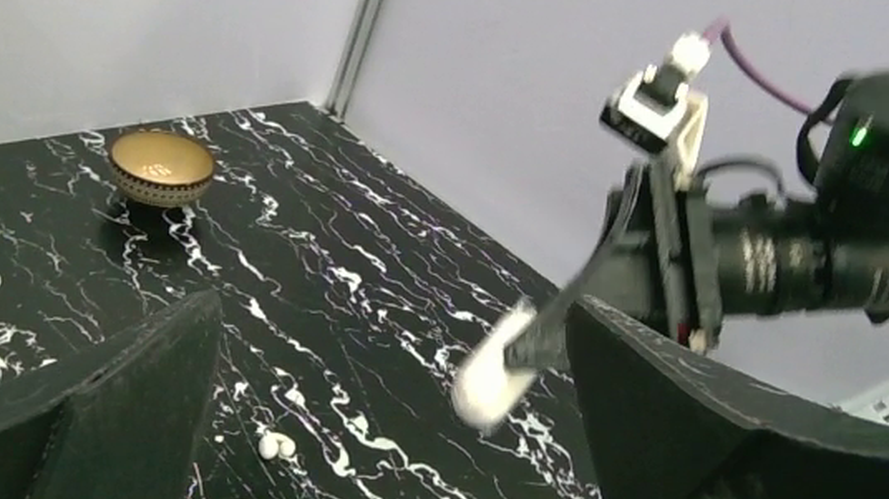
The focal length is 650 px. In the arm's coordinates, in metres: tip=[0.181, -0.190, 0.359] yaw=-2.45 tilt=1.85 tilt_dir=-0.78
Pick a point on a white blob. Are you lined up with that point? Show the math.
White blob: pixel (488, 390)
Spot straight below the gripper: below the image
Error right in the image ≈ 0.094 m
Error up in the image ≈ 0.117 m
Image right, in the arm's axes = (cos(yaw), sin(yaw)) = (cos(-2.45), sin(-2.45)) = (-0.770, -0.638)
Image up, in the arm's axes = (-sin(yaw), cos(yaw)) = (0.638, -0.770)
Move = error right × image right + error up × image up = 0.094 × (-0.770, -0.638) + 0.117 × (0.638, -0.770) = (0.002, -0.150) m
New position = tip + move = (0.181, -0.190) + (0.002, -0.150) = (0.183, -0.340) m
Length of the move = √(0.002² + (-0.150)²) = 0.150 m
Lined up (within 0.02 m)? 0.150 ≥ 0.02, so no
